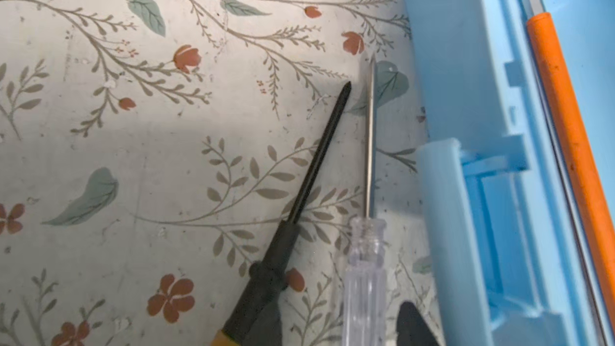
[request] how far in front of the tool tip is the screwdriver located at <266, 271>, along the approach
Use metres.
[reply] ~0.028 metres.
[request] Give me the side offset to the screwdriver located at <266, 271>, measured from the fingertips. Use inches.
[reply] Left 1.0 inches.
